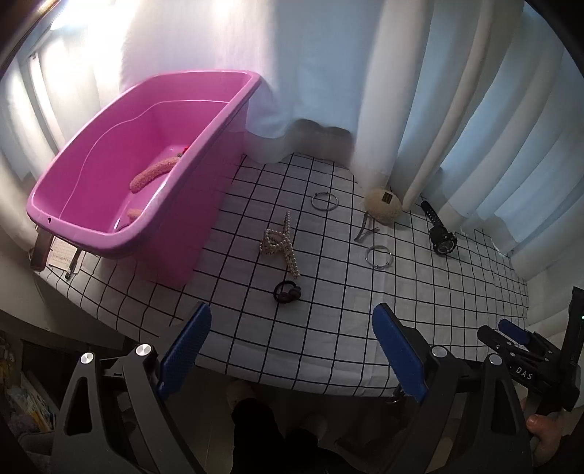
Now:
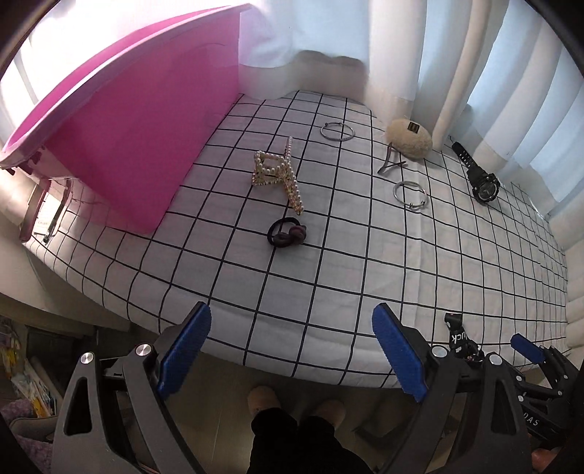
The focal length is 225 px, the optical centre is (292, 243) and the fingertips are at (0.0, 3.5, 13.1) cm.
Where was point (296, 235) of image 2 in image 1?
[294, 294]
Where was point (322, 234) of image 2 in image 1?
[311, 292]
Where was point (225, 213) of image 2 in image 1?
[240, 275]
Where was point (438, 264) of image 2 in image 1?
[396, 310]
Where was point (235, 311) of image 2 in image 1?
[253, 346]
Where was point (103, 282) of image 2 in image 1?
[140, 323]
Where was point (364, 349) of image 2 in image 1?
[341, 370]
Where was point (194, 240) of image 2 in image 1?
[218, 295]
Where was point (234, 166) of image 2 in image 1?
[244, 233]
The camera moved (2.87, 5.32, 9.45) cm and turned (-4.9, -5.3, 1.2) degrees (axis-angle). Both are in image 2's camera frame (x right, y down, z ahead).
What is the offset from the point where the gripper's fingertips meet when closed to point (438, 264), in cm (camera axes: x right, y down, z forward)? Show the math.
In image 1: (396, 310)
Lens distortion: too large to triangulate
Estimated depth ≈ 22.6 cm
Right of the camera ≈ 17.4 cm
Down from the camera ≈ 2.5 cm
Offset = (right, down, depth) - fingertips = (17.4, 2.5, 22.6) - (0.0, 3.5, 13.1) = (17.4, -1.0, 9.5) cm
Would the fingertips close on that exact spot? no
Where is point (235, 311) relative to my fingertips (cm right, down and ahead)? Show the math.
In image 1: (253, 346)
Lens distortion: small
With the camera's turn undone = (253, 346) rotated by (4.9, 5.3, -1.2) degrees = (277, 323)
Disparity in x = 277 - 235 = 42 px
Pixels from centre = 277 - 292 = -15 px
Depth = (focal length * move right - pixels from centre * move ahead) / disparity = (225 * 2.87 - (-15) * 9.45) / 42 = (645.75 - (-141.75)) / 42 = 787.5 / 42 = 18.8 cm
Right of the camera ≈ -5.1 cm
Down from the camera ≈ 6.0 cm
Offset = (right, down, depth) - fingertips = (-5.1, 6.0, 18.8) - (0.0, 3.5, 13.1) = (-5.1, 2.5, 5.7) cm
Would the fingertips close on that exact spot? no
